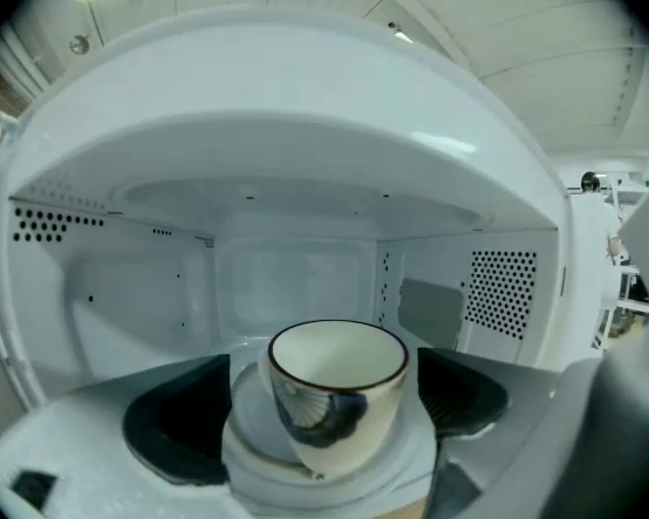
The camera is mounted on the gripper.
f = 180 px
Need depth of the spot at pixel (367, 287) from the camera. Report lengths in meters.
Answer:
about 0.313 meters
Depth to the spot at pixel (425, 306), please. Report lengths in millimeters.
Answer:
about 193 millimeters
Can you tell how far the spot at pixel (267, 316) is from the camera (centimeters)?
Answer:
about 28.2 centimeters
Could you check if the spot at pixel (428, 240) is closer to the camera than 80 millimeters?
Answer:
no
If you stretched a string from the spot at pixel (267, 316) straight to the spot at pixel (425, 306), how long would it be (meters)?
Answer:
about 0.241 meters
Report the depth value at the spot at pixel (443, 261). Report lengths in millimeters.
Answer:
about 171 millimeters
